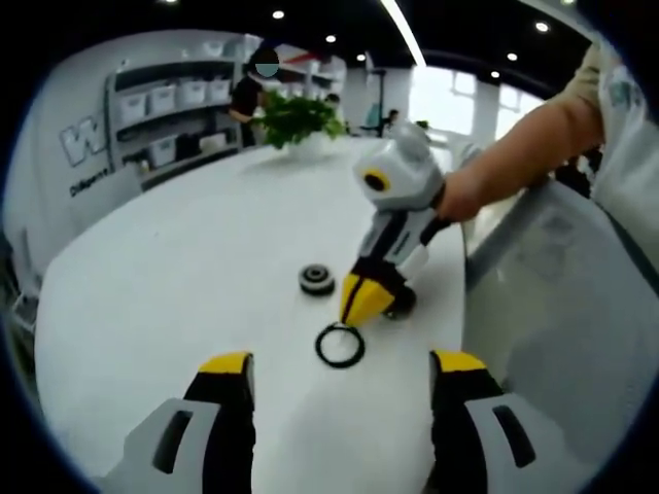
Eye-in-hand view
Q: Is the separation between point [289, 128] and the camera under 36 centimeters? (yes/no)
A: no
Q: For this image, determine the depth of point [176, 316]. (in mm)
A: Close to 213 millimeters.
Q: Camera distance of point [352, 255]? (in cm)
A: I'd estimate 32.1 centimeters.
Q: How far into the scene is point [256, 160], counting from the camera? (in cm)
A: Looks like 92.5 centimeters.
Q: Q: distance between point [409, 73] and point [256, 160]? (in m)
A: I'd say 4.963 meters.
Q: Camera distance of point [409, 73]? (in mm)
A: Roughly 3557 millimeters from the viewpoint.
